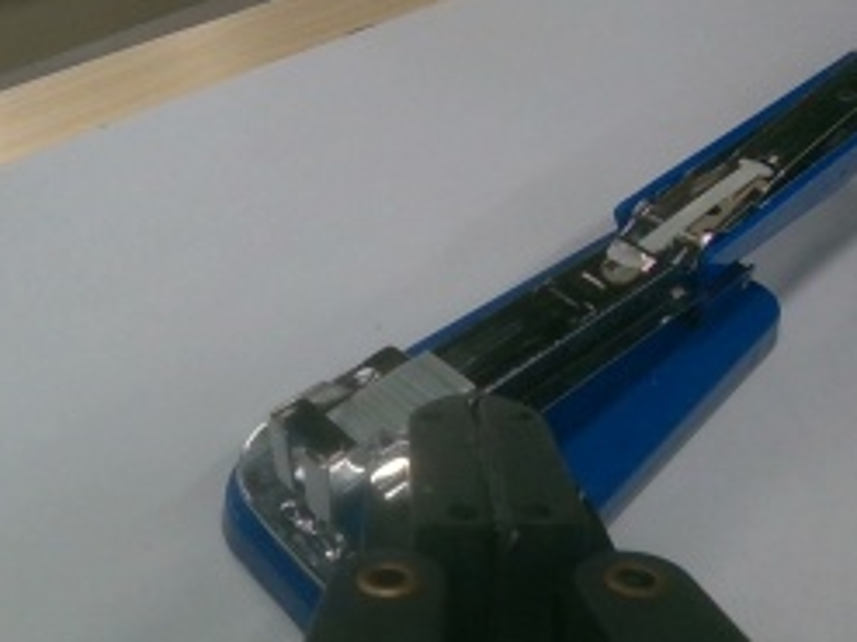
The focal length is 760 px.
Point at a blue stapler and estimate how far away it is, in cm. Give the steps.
Location: (622, 338)
Endpoints: (558, 266), (671, 449)
Size in the image = √((671 − 558)² + (449 − 266)²) = 215 px
True size ≈ 4.4 cm
Distance from the camera = focal length × true size / size in the image = 760 × 4.4 / 215 = 15.6 cm
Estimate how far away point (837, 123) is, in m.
0.18
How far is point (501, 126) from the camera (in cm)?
25.4
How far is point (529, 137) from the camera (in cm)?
25.0
